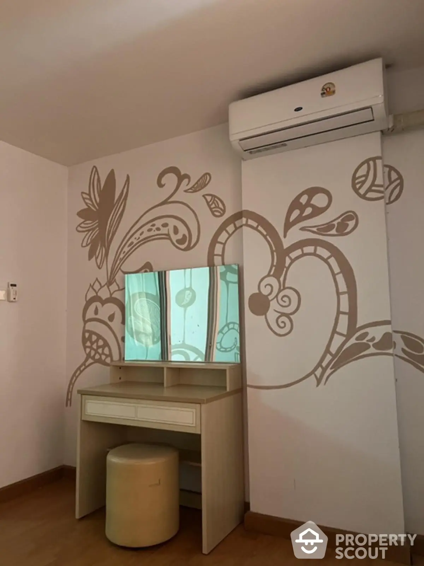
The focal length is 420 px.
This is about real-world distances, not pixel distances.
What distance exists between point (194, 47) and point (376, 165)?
1094mm

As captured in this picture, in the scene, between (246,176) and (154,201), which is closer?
(246,176)

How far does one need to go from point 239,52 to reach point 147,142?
46.8 inches

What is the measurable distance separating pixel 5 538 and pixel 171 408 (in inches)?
45.7

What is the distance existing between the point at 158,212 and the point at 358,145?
1426mm

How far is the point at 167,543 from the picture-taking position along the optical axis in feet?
7.27

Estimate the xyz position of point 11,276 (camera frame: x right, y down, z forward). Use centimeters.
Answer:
(-143, -5, 300)

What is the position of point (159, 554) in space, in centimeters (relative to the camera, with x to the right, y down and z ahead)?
(-26, 136, 211)

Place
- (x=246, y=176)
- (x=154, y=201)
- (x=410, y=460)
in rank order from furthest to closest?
(x=154, y=201)
(x=246, y=176)
(x=410, y=460)

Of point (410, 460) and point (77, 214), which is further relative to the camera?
point (77, 214)

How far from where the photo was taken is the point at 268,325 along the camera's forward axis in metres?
2.45

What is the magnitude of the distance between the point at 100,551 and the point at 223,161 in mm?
2355

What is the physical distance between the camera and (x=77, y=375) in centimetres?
330

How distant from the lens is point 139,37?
195 cm

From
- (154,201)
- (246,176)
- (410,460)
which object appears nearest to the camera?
(410,460)

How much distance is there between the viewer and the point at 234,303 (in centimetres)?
264

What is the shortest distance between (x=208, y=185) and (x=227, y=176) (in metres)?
0.15

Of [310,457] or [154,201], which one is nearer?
[310,457]

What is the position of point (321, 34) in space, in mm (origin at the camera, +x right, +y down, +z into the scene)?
(509, -1155, 1968)

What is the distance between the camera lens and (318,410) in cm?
227

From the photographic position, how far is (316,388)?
229cm

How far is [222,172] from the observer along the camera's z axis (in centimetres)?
280

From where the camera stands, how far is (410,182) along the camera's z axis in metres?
2.22
